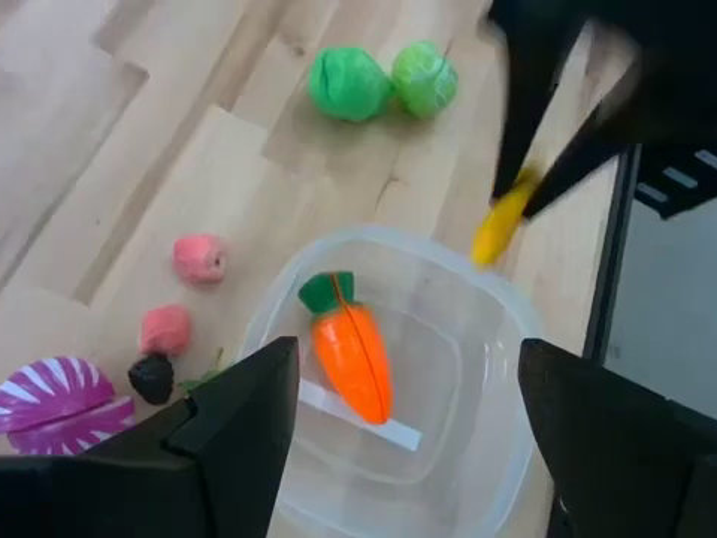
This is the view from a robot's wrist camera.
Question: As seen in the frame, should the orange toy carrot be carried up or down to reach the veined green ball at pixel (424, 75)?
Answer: Up

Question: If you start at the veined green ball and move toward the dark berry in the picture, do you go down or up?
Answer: Down

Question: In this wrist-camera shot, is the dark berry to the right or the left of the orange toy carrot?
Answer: Left

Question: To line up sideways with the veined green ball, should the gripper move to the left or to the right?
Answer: Right

